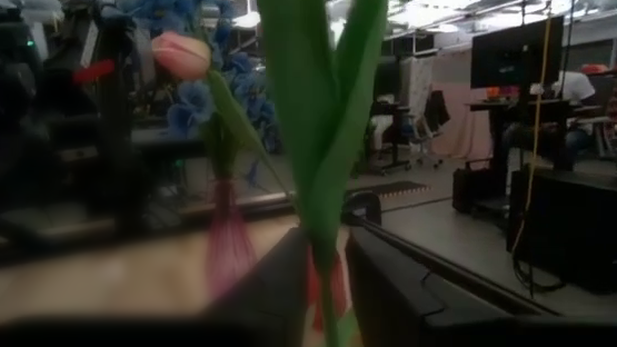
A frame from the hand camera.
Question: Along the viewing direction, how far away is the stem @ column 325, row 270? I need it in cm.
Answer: approximately 11.1 centimetres

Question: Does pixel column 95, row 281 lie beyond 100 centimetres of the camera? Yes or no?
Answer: no

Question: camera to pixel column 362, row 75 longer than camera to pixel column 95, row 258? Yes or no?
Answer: no

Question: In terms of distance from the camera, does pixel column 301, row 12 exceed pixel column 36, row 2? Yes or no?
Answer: no

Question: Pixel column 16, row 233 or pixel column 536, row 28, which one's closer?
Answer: pixel column 16, row 233

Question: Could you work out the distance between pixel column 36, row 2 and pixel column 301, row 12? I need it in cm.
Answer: approximately 513.4 centimetres

